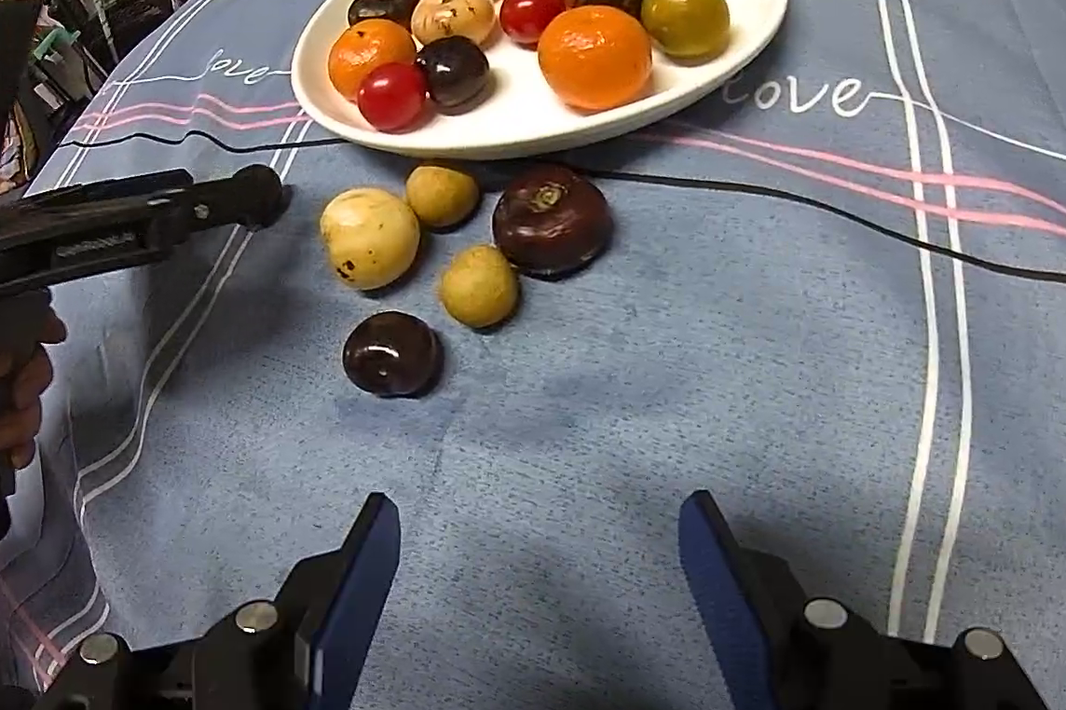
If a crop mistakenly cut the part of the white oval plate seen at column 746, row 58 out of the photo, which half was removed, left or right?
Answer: Right.
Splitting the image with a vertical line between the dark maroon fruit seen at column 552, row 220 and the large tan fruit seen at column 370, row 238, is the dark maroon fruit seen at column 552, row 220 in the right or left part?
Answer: Right.
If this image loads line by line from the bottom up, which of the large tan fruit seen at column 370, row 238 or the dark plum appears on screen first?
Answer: The dark plum.
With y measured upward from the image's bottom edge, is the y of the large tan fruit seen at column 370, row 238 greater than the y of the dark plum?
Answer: Yes.
